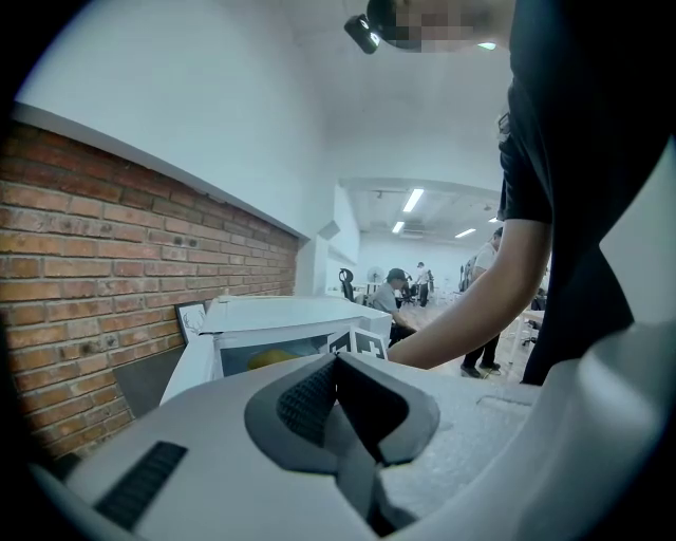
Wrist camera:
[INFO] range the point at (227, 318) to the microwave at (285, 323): 12.4 centimeters
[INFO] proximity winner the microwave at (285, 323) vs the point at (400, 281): the microwave at (285, 323)
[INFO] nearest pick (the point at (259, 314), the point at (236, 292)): the point at (259, 314)
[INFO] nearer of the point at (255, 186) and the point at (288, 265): the point at (255, 186)
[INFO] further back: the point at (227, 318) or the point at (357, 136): the point at (357, 136)
